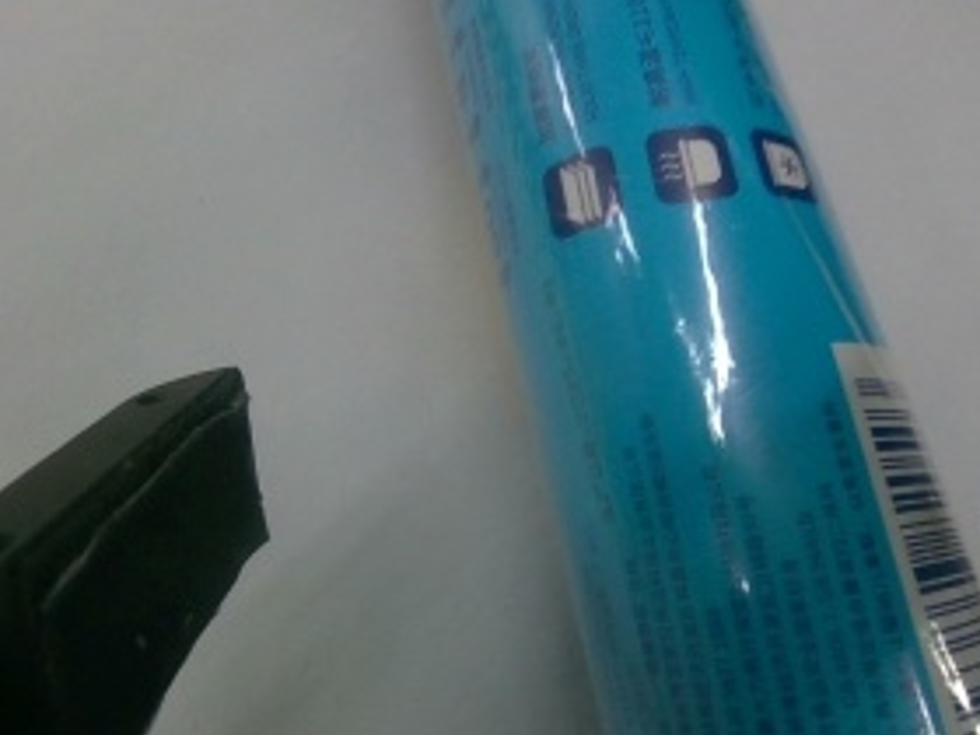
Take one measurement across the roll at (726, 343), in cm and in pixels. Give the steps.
Actual span ≈ 4.9 cm
Edge pixels: (534, 388), (865, 311)
Apparent span = √((865 - 534)² + (388 - 311)²) = 340 px
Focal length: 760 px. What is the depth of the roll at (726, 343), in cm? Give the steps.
Depth = focal length × actual span / apparent span = 760 × 4.9 / 340 = 11.0 cm
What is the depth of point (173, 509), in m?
0.073
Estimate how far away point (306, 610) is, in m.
0.135
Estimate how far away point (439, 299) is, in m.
0.158
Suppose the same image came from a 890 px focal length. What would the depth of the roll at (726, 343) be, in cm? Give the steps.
Depth = focal length × actual span / apparent span = 890 × 4.9 / 340 = 12.8 cm
